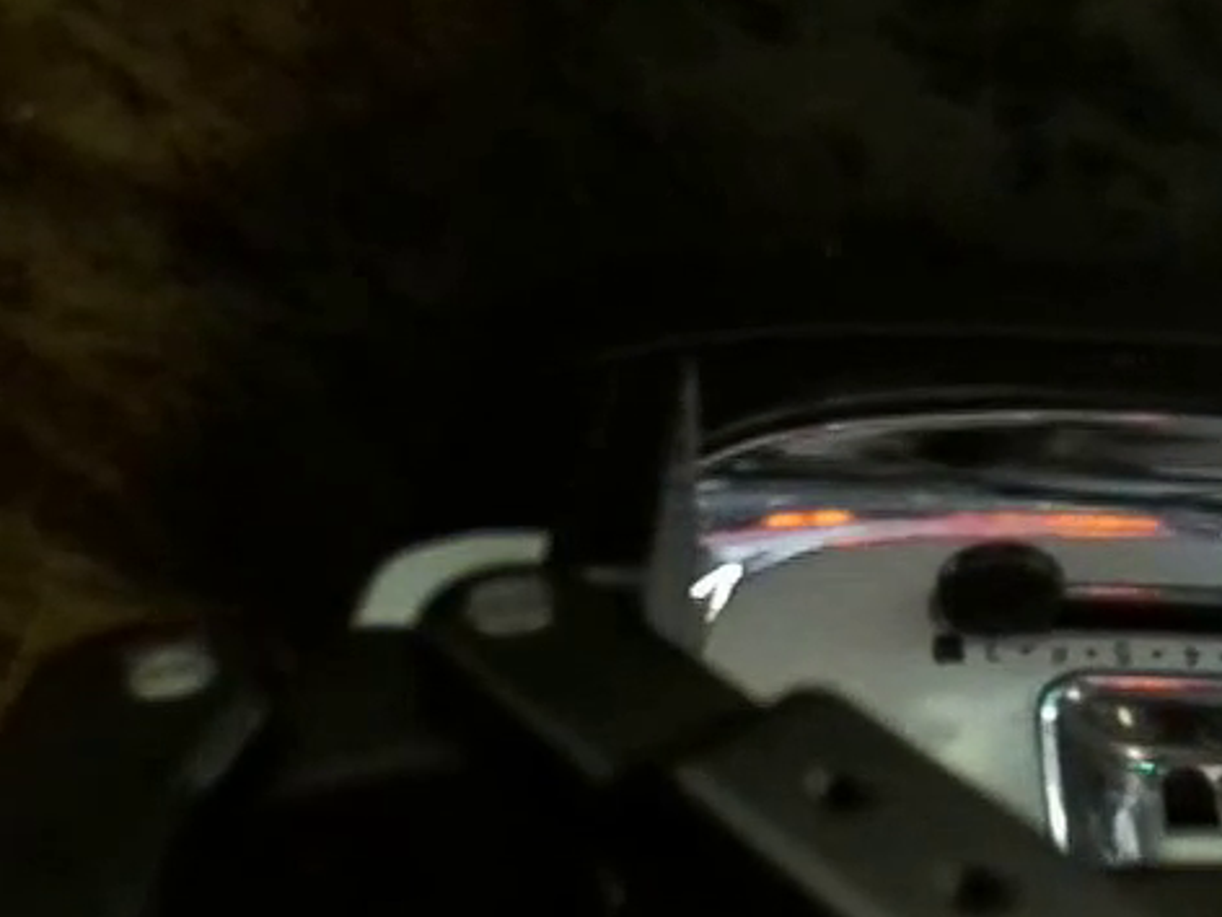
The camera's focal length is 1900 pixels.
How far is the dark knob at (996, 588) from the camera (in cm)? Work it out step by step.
Real size ≈ 1.4 cm
Opposite edges: (935, 588), (1067, 588)
Apparent size = 1067 - 935 = 132 px
Depth = focal length · real size / apparent size = 1900 · 1.4 / 132 = 20.2 cm
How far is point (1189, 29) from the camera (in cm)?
22.1
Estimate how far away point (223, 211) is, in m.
0.240
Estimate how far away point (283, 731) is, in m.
0.109
